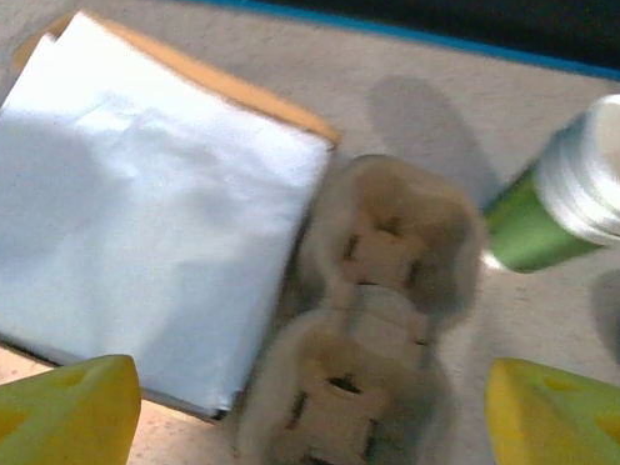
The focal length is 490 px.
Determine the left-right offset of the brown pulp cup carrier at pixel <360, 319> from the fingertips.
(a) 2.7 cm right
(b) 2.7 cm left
a
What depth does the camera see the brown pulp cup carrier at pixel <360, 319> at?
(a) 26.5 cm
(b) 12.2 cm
a
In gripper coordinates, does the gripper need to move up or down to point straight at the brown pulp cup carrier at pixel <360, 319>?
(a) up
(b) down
b
